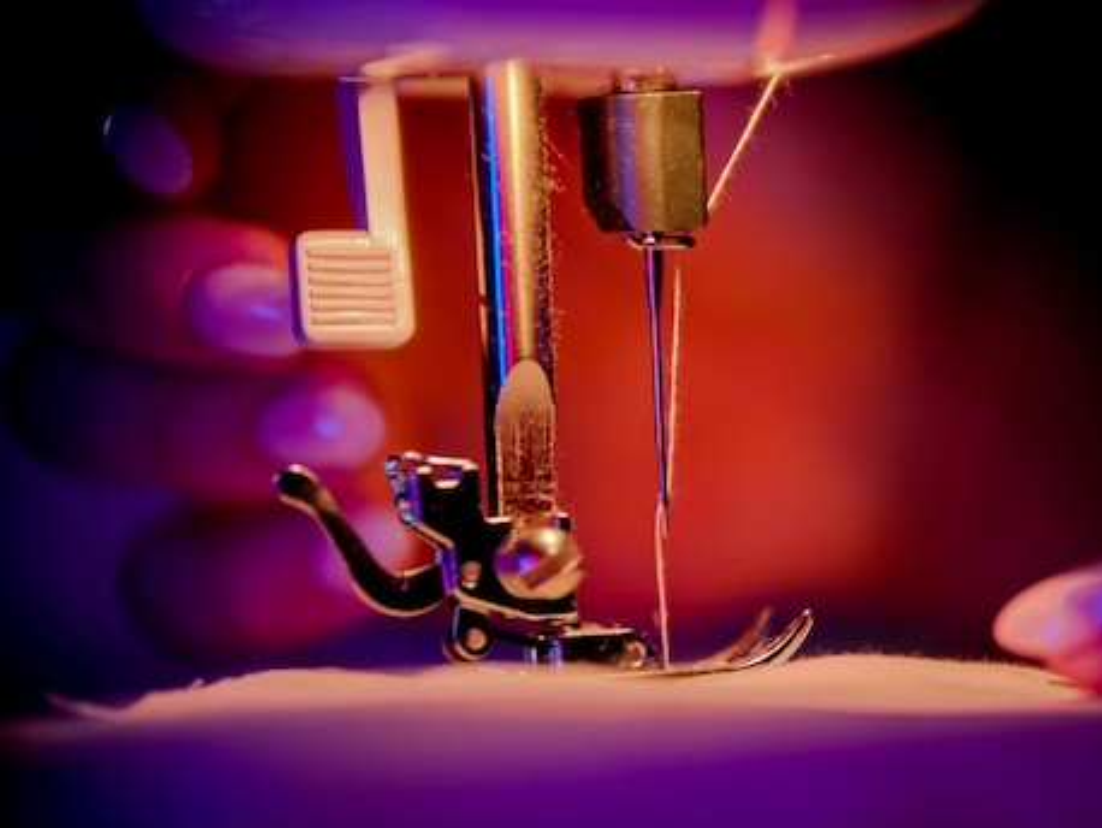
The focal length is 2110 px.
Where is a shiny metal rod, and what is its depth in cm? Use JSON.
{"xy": [511, 249], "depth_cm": 18.7}
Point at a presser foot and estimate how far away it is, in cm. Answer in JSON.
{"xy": [506, 578], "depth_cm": 17.6}
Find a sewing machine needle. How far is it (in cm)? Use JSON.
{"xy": [658, 364], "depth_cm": 19.8}
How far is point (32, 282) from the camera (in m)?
0.198
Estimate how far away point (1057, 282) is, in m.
0.217
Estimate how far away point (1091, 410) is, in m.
0.218
